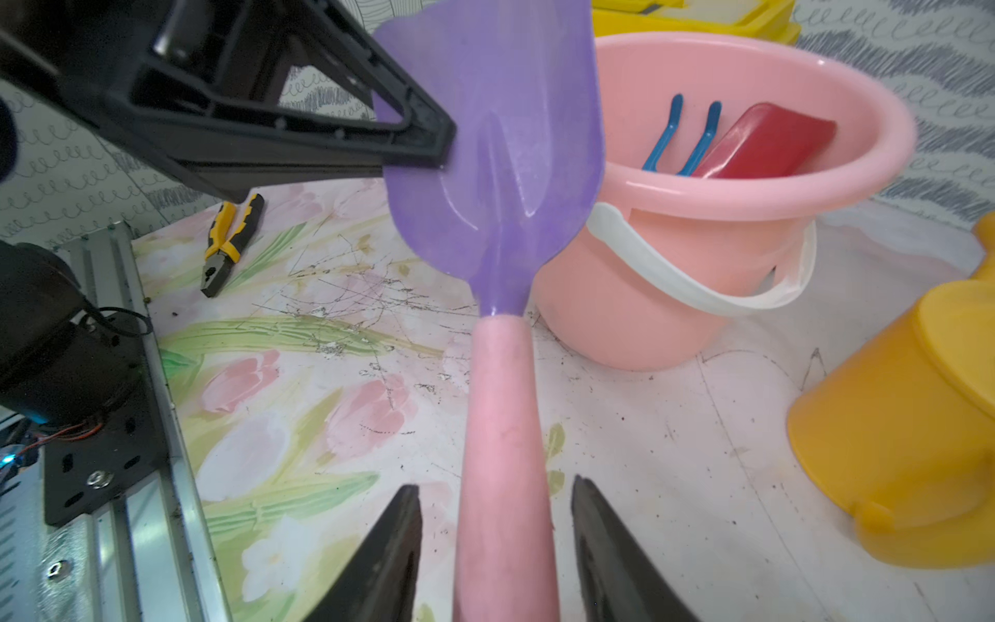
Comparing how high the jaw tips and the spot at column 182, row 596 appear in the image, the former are higher.
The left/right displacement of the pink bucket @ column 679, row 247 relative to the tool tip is 9.1 centimeters to the right.
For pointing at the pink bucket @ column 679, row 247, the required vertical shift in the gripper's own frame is up.
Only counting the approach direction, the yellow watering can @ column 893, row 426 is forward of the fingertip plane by 7.7 centimeters.
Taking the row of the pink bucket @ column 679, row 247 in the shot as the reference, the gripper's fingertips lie below it.
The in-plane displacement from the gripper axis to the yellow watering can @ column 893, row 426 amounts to 21.1 centimeters to the right and 4.9 centimeters down.
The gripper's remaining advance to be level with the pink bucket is 10.4 centimeters.
